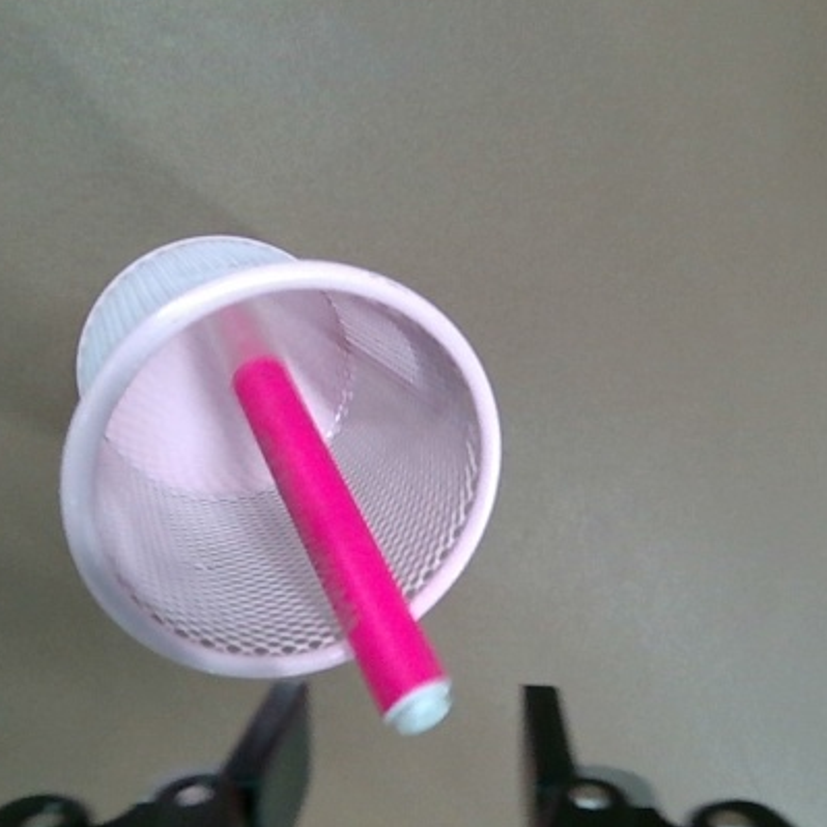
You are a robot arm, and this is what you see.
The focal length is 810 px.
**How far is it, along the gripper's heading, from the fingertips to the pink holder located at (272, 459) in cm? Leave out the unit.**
2.6

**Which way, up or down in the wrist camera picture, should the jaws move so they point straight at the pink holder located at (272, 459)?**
up

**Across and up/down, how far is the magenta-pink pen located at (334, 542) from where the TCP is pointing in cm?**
left: 1.7, up: 3.9

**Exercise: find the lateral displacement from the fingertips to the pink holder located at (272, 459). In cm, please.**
left: 3.5

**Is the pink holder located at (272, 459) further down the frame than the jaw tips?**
no

